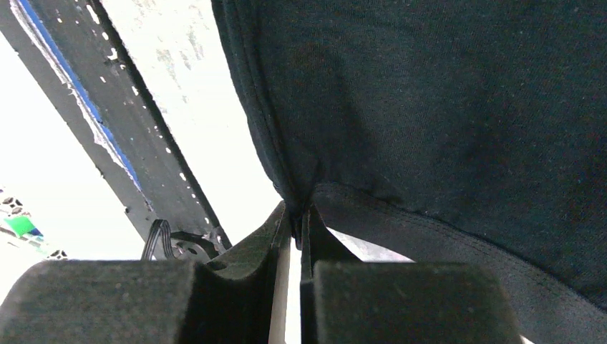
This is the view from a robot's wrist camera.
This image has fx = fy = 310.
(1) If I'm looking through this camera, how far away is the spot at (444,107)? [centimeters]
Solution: 11.5 centimeters
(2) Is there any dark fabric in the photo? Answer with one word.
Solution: Yes
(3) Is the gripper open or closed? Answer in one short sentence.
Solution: The gripper is closed, or very nearly so.
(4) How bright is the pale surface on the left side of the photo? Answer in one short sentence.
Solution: It is very bright and looks overexposed.
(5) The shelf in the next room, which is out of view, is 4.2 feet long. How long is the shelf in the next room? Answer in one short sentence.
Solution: The shelf in the next room is 4.2 feet long.
